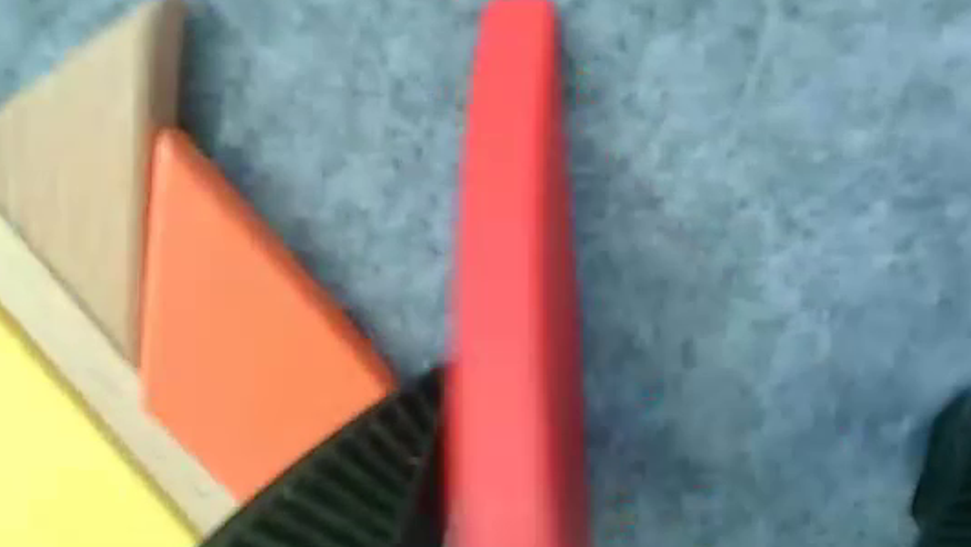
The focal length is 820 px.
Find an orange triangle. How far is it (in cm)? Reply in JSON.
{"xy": [255, 366], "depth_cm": 10.3}
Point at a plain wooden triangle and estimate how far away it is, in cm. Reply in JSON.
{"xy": [55, 158], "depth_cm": 9.6}
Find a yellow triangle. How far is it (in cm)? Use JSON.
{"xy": [61, 531], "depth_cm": 11.4}
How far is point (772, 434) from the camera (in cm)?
11.0
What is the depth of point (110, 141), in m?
0.10
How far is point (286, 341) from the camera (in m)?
0.10
